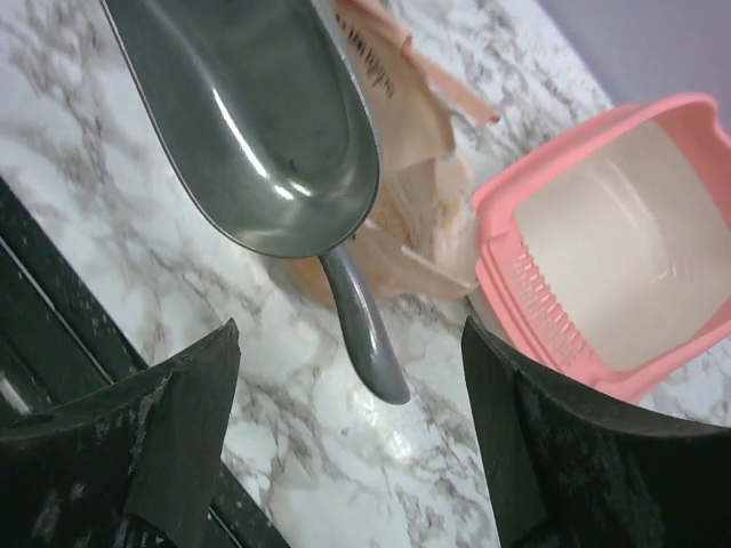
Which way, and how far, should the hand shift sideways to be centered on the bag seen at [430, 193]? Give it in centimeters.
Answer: 5.6cm right
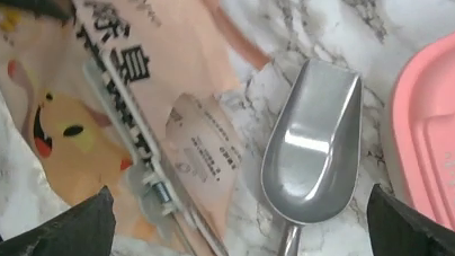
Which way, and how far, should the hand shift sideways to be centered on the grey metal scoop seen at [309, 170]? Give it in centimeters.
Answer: 5.2cm right
